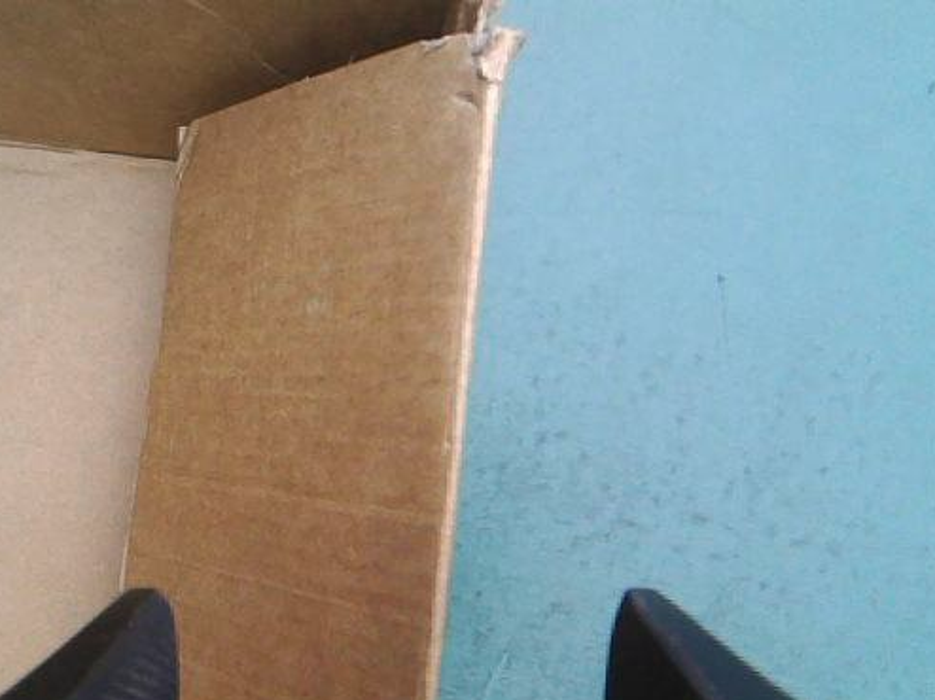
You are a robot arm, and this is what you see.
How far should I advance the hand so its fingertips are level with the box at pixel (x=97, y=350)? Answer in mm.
148 mm
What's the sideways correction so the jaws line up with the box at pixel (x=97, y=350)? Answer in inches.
3.2 in left
